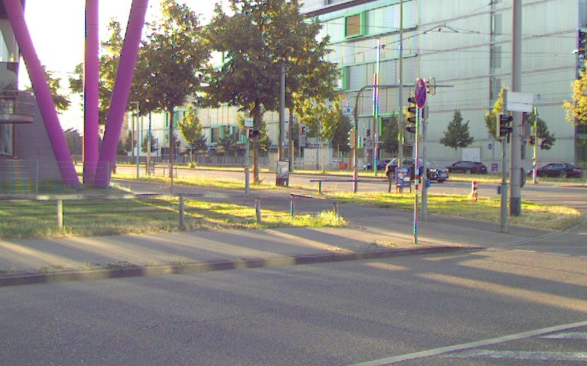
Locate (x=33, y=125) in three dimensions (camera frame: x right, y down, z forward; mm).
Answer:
(-14174, -3007, 36859)

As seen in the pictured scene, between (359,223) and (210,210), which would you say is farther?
(210,210)

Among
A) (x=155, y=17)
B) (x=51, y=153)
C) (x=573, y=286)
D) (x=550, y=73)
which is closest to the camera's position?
(x=573, y=286)

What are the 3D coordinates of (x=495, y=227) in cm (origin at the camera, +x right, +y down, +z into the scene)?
(493, 105, 1811)

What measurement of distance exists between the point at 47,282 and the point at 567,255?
885cm

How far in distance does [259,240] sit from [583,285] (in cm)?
558

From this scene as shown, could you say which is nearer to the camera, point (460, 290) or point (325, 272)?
point (460, 290)

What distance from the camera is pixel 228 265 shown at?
35.4 ft

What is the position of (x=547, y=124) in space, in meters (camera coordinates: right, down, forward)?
(27.03, -6.13, 79.35)

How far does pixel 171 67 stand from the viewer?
165ft

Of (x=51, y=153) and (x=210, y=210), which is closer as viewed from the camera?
(x=210, y=210)

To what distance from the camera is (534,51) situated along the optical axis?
80.5 meters

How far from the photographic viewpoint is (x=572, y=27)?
77.1 metres

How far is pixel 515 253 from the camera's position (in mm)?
13152

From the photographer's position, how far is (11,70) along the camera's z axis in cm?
3431

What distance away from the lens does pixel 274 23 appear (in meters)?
38.1

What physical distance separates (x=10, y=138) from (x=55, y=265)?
1096 inches

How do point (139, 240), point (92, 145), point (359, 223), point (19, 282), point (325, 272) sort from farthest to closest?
point (92, 145), point (359, 223), point (139, 240), point (325, 272), point (19, 282)

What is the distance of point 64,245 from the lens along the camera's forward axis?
11.3m

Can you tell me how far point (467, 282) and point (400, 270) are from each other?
4.03 ft

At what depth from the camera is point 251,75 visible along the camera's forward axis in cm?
3722

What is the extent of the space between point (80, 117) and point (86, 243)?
21729mm

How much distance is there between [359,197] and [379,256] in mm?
13356
